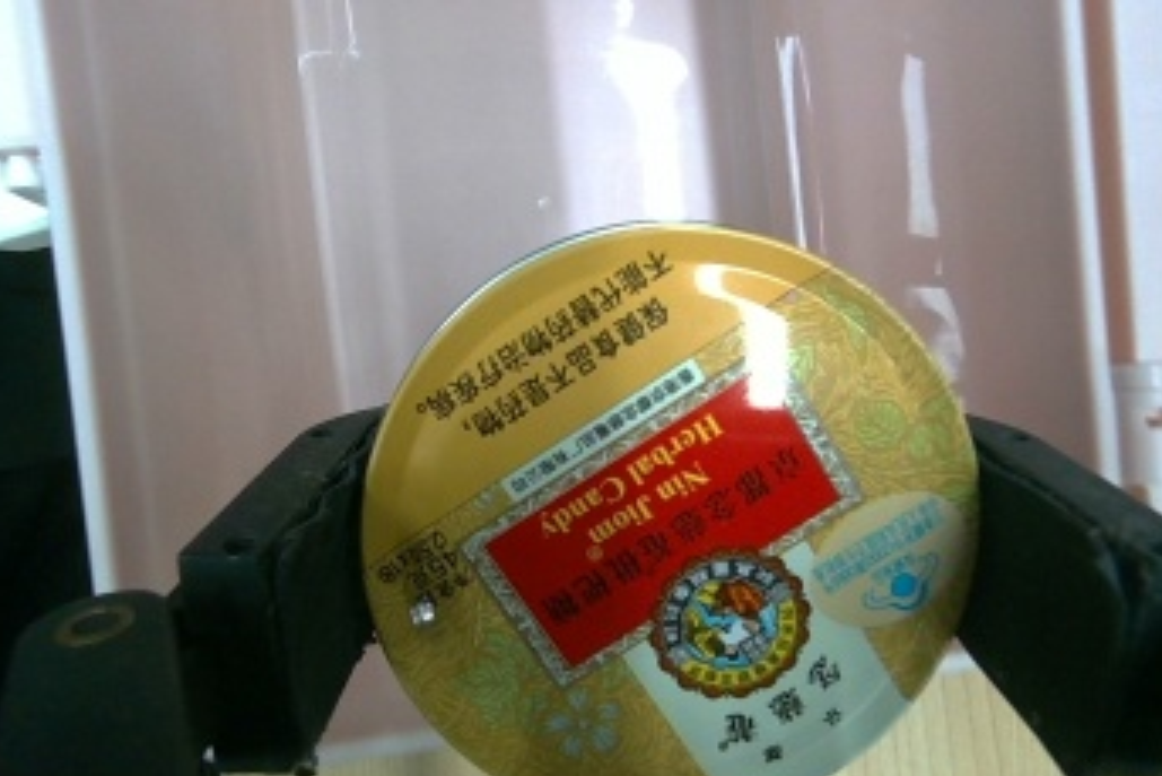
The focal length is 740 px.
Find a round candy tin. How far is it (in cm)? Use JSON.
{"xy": [669, 499], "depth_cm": 7.4}
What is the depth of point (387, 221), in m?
0.227
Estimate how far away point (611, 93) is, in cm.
23.2
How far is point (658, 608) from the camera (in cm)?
7.5
